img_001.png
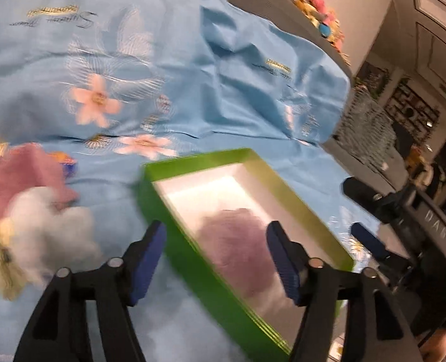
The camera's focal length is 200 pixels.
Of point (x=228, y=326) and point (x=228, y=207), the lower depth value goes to point (x=228, y=326).
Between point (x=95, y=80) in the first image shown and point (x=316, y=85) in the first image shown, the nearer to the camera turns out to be point (x=95, y=80) in the first image shown.
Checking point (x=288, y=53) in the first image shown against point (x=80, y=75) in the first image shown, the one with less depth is point (x=80, y=75) in the first image shown.
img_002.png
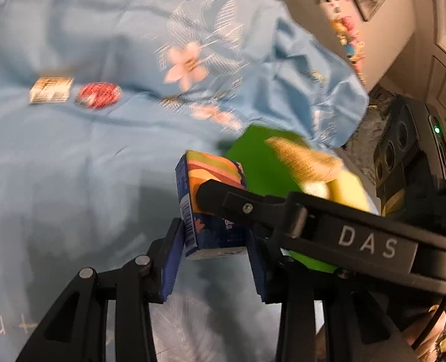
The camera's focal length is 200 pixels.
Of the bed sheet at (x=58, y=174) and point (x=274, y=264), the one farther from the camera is the bed sheet at (x=58, y=174).
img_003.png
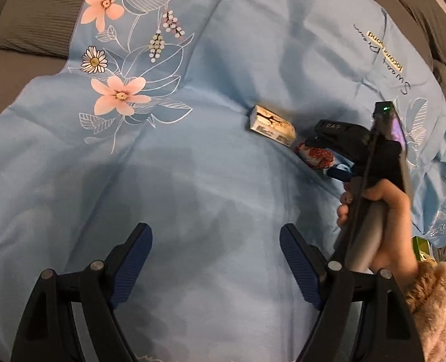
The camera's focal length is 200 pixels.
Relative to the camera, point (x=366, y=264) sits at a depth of 0.115 meters.
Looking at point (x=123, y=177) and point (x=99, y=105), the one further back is point (x=99, y=105).
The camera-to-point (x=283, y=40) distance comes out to 0.220 meters.
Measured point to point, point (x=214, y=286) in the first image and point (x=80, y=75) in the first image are 0.333 meters apart.
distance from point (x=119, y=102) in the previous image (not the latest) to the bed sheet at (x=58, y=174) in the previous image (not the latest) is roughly 0.168 meters
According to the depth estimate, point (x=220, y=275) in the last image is 0.158 meters from the camera.
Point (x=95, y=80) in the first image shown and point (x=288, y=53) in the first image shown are 0.523 meters apart.
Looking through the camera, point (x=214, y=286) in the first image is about 0.149 meters away.
